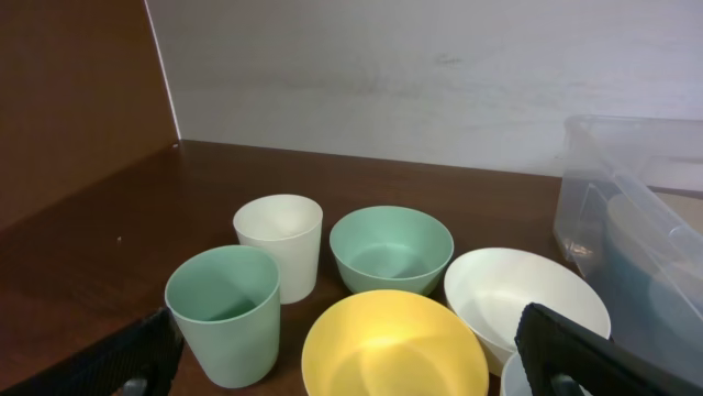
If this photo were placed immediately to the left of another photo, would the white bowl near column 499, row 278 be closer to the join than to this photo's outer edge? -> Yes
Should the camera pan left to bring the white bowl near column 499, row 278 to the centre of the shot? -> No
